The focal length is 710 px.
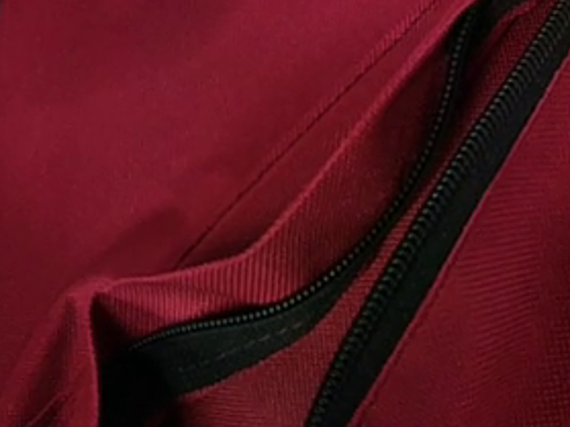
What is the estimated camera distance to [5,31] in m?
0.219

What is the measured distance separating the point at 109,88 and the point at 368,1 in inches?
3.20

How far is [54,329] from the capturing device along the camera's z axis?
17.4 cm

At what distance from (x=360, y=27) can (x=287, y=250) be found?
0.215ft

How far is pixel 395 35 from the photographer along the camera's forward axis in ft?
0.545

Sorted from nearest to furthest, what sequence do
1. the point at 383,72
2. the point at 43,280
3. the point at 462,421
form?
the point at 462,421 < the point at 383,72 < the point at 43,280

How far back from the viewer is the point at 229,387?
5.73 inches

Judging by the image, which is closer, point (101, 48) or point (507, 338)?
point (507, 338)

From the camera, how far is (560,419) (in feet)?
0.386

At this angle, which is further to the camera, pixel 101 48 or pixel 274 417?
pixel 101 48

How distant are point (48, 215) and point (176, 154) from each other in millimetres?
43

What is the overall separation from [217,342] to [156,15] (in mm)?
109

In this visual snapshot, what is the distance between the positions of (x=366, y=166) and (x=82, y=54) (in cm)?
10.8

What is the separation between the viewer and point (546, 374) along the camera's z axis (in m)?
0.123

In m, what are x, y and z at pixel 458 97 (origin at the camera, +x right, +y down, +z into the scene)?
(0.037, -0.025, 0.146)

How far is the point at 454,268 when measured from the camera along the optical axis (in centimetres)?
13.7

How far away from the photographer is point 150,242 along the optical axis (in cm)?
18.1

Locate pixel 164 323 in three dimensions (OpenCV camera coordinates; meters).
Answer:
(-0.025, 0.023, 0.144)

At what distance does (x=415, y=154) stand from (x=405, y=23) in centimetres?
3.8

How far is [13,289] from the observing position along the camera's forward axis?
0.622ft

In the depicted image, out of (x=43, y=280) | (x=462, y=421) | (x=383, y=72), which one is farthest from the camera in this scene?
(x=43, y=280)

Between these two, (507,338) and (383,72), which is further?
(383,72)

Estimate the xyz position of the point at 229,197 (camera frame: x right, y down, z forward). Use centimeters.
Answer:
(-1.4, -0.4, 17.3)
